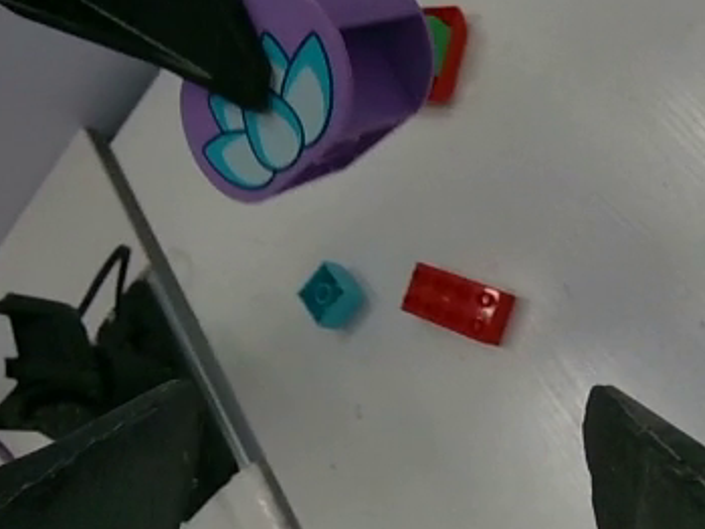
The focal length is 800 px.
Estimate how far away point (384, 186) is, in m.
0.53
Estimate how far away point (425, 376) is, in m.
0.49
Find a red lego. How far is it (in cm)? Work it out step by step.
Position in the image: (467, 307)
Edges: (450, 327), (467, 279)
Size in the image = sqrt((467 - 450)**2 + (327 - 279)**2) = 51 px
True size ~ 2.9 cm
Depth = focal length * true size / size in the image = 800 * 2.9 / 51 = 45.5 cm
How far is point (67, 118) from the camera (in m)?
0.74
